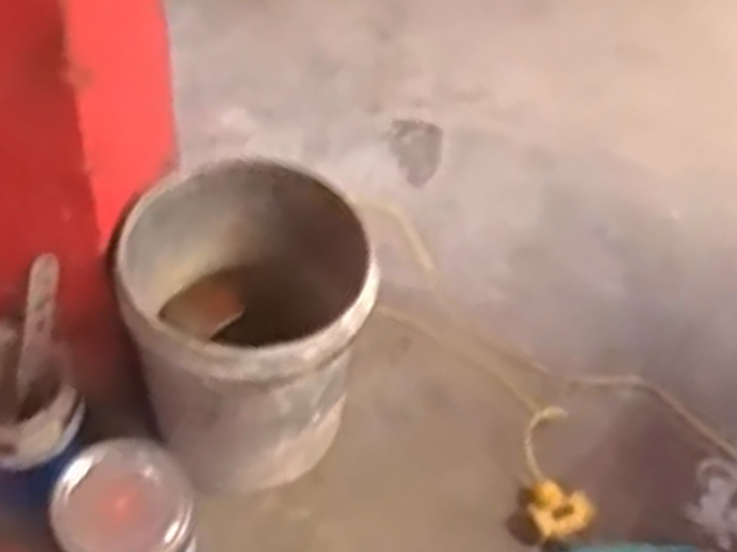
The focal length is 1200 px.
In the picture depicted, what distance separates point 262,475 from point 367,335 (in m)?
0.308

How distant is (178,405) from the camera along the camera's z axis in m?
1.423

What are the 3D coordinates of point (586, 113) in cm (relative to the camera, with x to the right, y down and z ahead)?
(37.0, -27.7, 204.0)

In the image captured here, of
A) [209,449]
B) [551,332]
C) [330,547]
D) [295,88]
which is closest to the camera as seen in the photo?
[209,449]

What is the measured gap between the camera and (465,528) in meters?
1.594

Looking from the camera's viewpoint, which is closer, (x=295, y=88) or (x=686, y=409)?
(x=686, y=409)

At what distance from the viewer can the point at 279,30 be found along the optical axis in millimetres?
2092

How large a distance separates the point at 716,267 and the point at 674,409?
0.275 meters

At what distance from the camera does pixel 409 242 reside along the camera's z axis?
1814 millimetres

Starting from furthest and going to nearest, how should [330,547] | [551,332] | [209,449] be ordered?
[551,332], [330,547], [209,449]

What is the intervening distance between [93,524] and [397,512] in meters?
0.419

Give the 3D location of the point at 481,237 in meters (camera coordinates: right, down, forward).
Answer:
(0.174, -0.059, 1.849)

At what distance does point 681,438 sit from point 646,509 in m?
0.128

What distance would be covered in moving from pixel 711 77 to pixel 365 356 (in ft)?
2.782

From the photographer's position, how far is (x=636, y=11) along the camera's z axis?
2208mm

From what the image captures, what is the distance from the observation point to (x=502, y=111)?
2021 millimetres

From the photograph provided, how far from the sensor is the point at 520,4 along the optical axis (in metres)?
2.190

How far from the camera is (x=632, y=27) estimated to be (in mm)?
2186

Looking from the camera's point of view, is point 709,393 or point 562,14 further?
point 562,14

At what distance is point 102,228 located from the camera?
4.587ft

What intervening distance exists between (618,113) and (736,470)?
0.686m

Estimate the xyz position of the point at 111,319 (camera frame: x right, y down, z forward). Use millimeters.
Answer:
(-314, 54, 1466)

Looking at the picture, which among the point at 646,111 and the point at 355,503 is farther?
the point at 646,111
